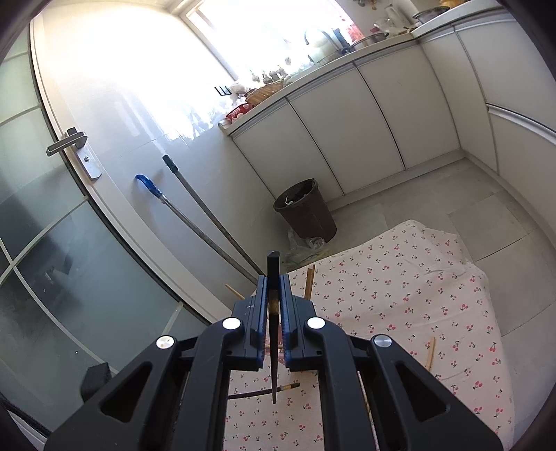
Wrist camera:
At what distance from the camera does point 382,283 appear? Tell me briefly. -> Roughly 16.5 in from the viewpoint.
What's the z-distance of point 343,179 from the camera? Tell me briefly. -> Point 343,179 sits about 45.4 in away.
Find out if point 321,241 is farther than 50 in from the camera -> Nope.
What's the depth of point 173,219 in this frame? Tell me briefly. -> Depth: 27.2 in.
I'd like the distance from the camera to point 221,276. Tell me briefly. -> About 31.0 in from the camera.
Depth-wise, which is further back, point 299,392 or point 197,385? Tell me briefly. -> Probably point 299,392.
